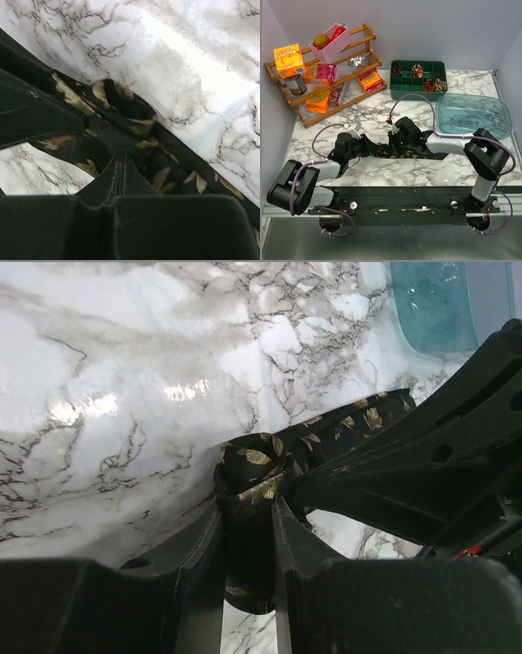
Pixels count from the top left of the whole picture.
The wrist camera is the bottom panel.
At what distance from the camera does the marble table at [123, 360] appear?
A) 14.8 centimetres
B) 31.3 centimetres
A

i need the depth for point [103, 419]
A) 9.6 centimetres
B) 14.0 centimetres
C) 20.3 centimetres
B

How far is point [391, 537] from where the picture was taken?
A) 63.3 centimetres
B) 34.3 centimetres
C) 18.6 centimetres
B

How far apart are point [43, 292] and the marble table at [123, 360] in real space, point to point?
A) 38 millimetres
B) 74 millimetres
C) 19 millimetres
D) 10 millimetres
A

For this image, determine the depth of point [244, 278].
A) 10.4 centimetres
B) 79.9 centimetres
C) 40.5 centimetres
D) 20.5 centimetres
D

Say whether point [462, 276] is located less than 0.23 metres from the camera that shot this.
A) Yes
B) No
B

